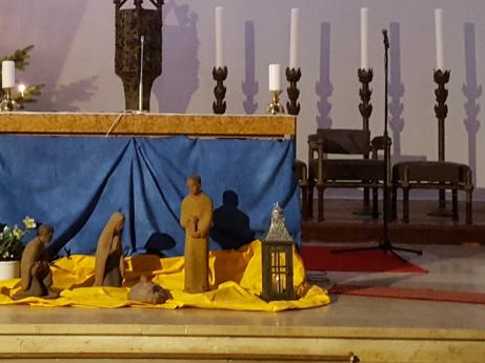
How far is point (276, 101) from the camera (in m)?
5.59
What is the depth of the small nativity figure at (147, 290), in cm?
481.2
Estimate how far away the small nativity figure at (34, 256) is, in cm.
496.1
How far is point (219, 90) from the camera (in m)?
7.82
